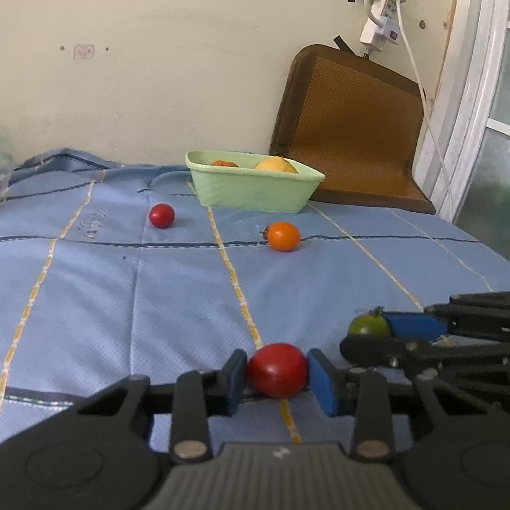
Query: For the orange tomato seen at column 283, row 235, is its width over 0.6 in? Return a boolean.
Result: true
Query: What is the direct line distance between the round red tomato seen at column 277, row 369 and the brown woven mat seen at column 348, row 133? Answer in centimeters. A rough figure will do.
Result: 54
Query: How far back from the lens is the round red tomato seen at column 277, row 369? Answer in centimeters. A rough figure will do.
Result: 14
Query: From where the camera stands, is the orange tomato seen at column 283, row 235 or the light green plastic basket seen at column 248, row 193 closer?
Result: orange tomato
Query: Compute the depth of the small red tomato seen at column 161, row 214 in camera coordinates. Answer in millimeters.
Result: 273
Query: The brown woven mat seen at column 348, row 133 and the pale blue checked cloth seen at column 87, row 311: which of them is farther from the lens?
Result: brown woven mat
